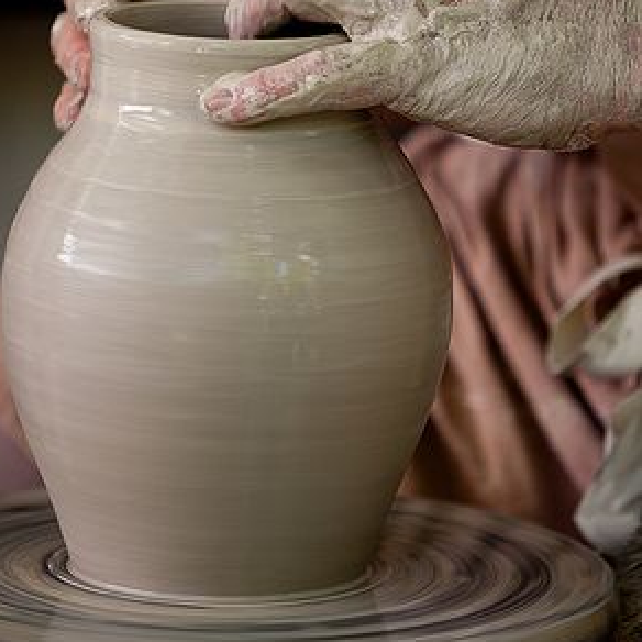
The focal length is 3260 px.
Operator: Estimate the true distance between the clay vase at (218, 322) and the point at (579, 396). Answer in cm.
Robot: I get 37 cm.
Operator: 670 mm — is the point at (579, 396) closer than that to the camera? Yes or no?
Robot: no
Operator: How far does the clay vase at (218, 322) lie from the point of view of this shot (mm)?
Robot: Close to 1289 mm.
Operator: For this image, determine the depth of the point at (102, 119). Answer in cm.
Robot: Roughly 134 cm from the viewpoint.
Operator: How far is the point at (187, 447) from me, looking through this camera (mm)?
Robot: 1300 mm, roughly.
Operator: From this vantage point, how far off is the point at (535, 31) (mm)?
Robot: 1345 mm, roughly.
